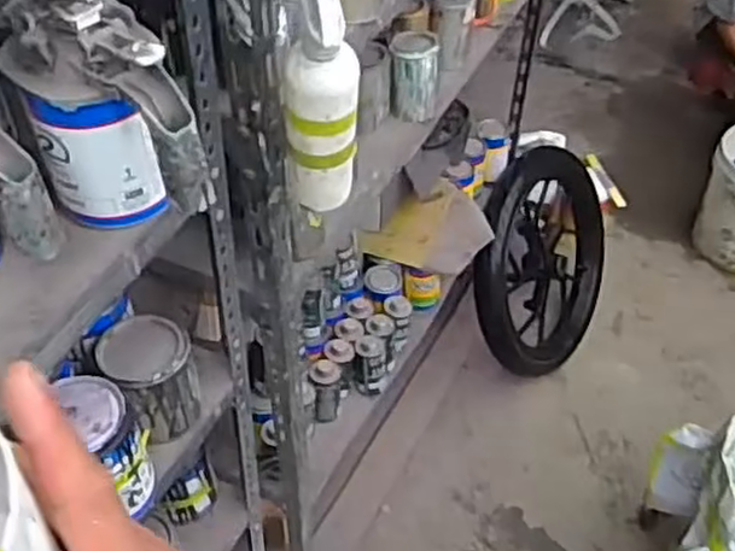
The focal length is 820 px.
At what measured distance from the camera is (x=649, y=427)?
6.198 ft

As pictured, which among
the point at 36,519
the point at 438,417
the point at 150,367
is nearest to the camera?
the point at 36,519

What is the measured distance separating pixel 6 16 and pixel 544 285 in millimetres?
1505

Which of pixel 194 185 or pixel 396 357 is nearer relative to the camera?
pixel 194 185

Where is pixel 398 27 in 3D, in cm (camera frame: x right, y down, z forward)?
(4.5, -35.1, 121.2)

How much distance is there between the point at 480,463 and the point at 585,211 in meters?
0.694

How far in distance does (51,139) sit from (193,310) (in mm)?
535

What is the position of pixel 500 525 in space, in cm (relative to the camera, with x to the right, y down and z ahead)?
(29.1, 54.8, 175.8)

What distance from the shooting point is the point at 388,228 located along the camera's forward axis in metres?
1.588

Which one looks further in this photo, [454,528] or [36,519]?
[454,528]

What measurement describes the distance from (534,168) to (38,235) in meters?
1.578

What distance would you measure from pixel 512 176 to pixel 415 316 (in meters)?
0.408

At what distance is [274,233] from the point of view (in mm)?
891

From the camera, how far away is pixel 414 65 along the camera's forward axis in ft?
3.777

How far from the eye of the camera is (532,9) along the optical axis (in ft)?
5.334

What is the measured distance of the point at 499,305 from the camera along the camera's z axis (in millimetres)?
1782

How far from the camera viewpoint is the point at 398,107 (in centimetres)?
119.5

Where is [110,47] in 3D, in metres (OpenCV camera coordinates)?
(-0.179, -0.158, 0.593)

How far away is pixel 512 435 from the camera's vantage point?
1.905 meters

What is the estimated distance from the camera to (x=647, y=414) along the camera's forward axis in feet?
6.269

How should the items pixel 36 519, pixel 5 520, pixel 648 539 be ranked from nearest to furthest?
1. pixel 5 520
2. pixel 36 519
3. pixel 648 539

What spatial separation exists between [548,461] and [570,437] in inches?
3.42

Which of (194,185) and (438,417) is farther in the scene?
(438,417)
